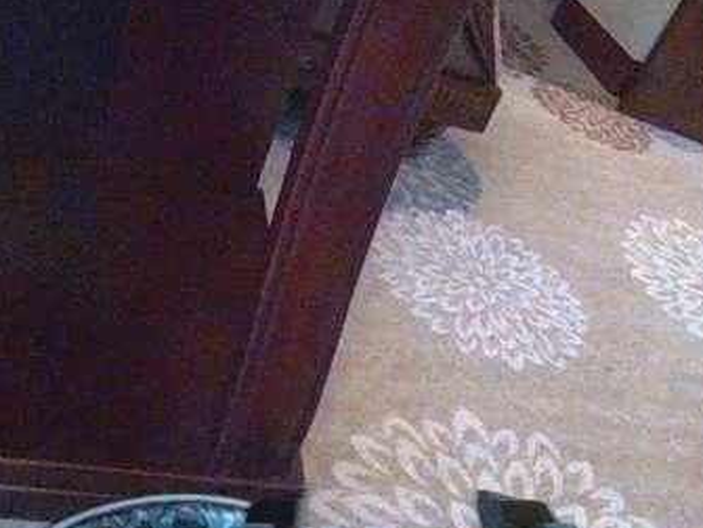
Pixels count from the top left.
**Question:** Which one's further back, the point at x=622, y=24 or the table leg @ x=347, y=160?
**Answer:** the point at x=622, y=24

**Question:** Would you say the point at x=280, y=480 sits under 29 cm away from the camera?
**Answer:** no

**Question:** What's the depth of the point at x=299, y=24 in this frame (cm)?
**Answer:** around 84.4 cm

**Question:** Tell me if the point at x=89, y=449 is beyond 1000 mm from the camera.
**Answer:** no

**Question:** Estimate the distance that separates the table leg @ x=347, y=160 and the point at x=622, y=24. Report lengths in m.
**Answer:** around 1.760 m

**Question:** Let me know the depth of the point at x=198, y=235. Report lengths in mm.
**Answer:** around 891 mm

